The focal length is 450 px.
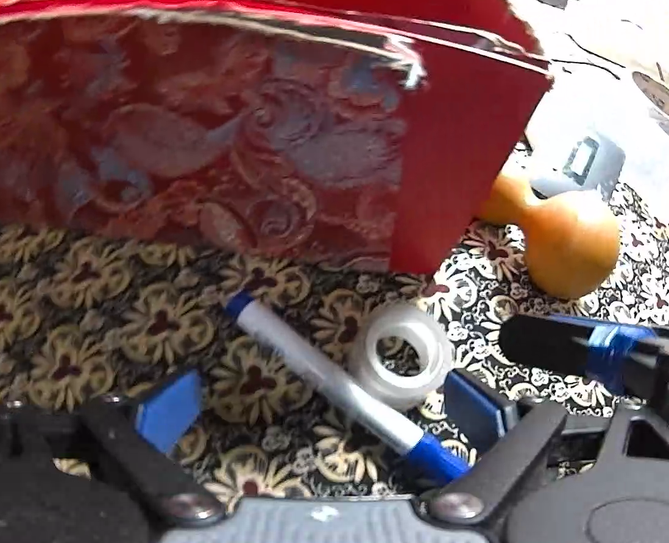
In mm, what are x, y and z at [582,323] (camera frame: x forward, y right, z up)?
(136, 84, -18)

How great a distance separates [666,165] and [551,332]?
0.266m

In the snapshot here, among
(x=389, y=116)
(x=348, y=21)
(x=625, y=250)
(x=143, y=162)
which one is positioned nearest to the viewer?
(x=348, y=21)

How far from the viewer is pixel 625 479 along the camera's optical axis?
0.059 metres

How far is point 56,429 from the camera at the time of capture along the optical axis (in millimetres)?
81

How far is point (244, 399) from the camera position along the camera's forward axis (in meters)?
0.187

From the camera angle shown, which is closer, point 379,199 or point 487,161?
point 487,161

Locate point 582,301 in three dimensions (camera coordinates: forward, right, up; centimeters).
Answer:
(24.7, 15.1, -1.8)

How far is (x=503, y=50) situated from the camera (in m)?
0.134

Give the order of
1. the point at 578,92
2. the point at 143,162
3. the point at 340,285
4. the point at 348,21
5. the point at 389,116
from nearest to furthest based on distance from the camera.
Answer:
1. the point at 348,21
2. the point at 389,116
3. the point at 143,162
4. the point at 340,285
5. the point at 578,92

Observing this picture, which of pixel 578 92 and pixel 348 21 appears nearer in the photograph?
pixel 348 21

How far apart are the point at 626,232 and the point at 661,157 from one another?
0.254 ft

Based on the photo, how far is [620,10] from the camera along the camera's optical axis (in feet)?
1.893

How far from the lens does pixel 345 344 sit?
209 millimetres

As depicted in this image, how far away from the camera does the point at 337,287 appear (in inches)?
8.88

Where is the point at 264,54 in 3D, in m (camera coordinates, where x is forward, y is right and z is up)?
(0.130, -0.022, 0.068)

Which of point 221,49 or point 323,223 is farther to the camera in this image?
point 323,223

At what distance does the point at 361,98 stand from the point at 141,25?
0.077 m

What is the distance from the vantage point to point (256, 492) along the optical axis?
0.167 meters

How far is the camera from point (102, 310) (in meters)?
0.197

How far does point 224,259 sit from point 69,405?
4.15 inches

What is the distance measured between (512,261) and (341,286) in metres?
0.106

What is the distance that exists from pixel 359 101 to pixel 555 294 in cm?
15.4
